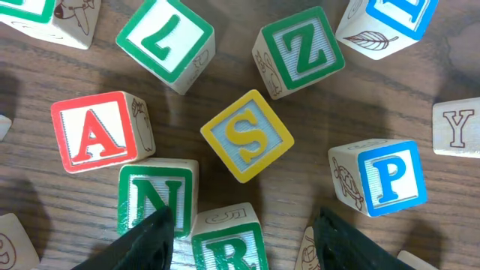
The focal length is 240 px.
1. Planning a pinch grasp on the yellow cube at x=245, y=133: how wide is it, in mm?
Probably around 30 millimeters.
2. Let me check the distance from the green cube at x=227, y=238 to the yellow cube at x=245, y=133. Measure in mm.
Just about 45 millimeters.
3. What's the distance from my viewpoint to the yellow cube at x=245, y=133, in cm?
Somewhere near 10.3 centimeters.
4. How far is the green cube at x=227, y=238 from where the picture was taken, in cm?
About 10.3 centimeters.
